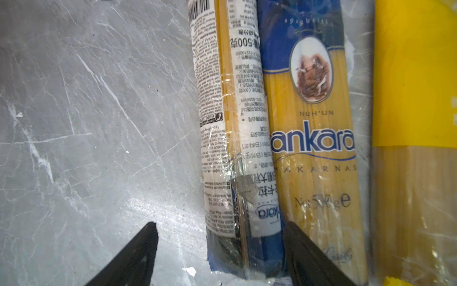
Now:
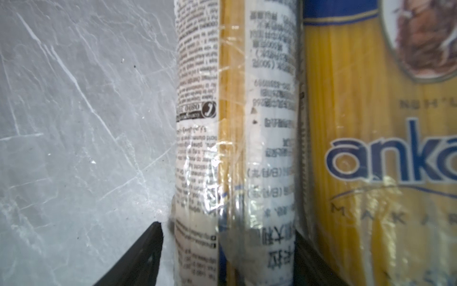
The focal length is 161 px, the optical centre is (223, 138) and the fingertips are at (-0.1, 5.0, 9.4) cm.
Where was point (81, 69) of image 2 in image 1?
[120, 91]
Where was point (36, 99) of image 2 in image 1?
[88, 110]
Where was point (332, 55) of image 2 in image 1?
[271, 88]
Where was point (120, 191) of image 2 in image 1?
[145, 170]
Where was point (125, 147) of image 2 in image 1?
[150, 141]
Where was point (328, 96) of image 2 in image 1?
[270, 109]
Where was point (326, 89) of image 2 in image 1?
[269, 106]
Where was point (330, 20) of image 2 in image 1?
[268, 71]
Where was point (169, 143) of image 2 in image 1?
[179, 138]
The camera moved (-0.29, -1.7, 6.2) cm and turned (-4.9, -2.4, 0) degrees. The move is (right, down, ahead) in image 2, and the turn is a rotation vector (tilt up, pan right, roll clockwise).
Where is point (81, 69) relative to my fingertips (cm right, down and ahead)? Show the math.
In image 1: (120, 91)
Lens distortion: small
Without the rotation = (120, 91) rotated by (4.9, 2.4, 0) degrees = (126, 77)
Disparity in x = 126 - 81 = 45 px
Pixels from centre = 126 - 223 = -97 px
Depth = (focal length * move right - pixels from centre * move ahead) / disparity = (161 * (-0.29) - (-97) * 6.2) / 45 = (-46.69 - (-601.4)) / 45 = 554.71 / 45 = 12.3 cm
Right of the camera ≈ -10.9 cm
Down from the camera ≈ -4.9 cm
Offset = (right, down, depth) - fingertips = (-10.9, -4.9, 12.3) - (-0.1, 5.0, 9.4) = (-10.8, -9.9, 2.9) cm
If I closed now, would that point be between the fingertips? no
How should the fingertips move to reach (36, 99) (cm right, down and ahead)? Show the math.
In image 1: (88, 110)
Lens distortion: small
Without the rotation = (88, 110) rotated by (4.9, 2.4, 0) degrees = (97, 97)
Disparity in x = 97 - 36 = 61 px
Pixels from centre = 97 - 223 = -126 px
Depth = (focal length * move right - pixels from centre * move ahead) / disparity = (161 * (-0.29) - (-126) * 6.2) / 61 = (-46.69 - (-781.2)) / 61 = 734.51 / 61 = 12.0 cm
Right of the camera ≈ -14.0 cm
Down from the camera ≈ -2.7 cm
Offset = (right, down, depth) - fingertips = (-14.0, -2.7, 12.0) - (-0.1, 5.0, 9.4) = (-13.9, -7.7, 2.6) cm
If I closed now, would that point be between the fingertips? no
